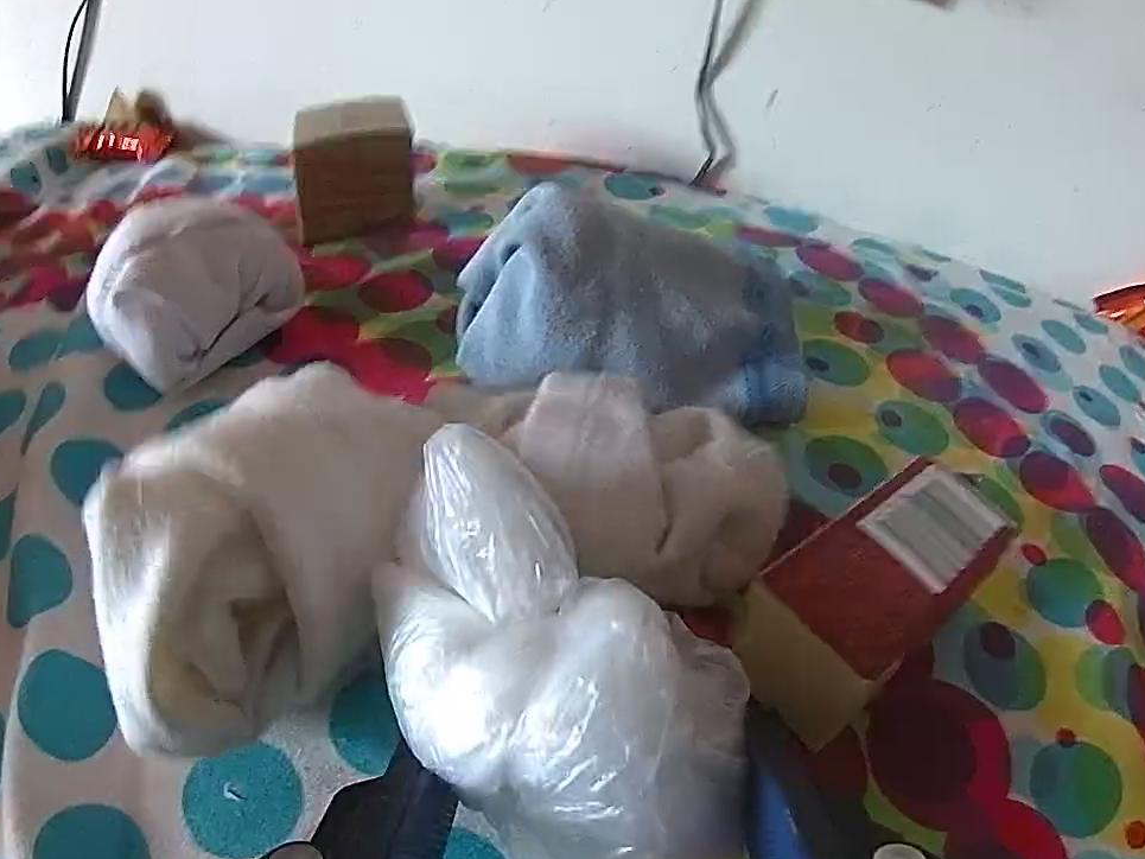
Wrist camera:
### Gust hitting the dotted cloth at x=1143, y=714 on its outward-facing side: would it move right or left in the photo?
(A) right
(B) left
B

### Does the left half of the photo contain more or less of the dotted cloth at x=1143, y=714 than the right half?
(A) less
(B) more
A

